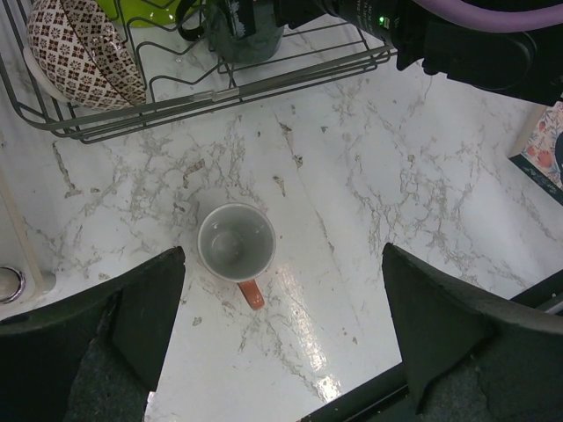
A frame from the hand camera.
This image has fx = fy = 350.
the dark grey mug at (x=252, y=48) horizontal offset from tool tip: Left by 3.5cm.
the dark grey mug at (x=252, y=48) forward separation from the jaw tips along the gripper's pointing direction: 30.5cm.
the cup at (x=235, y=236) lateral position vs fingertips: Left by 5.4cm.
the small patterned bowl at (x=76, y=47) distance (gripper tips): 23.9cm.
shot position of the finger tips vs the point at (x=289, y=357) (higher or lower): Higher.
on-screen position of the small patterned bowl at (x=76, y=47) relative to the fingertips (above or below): Above.
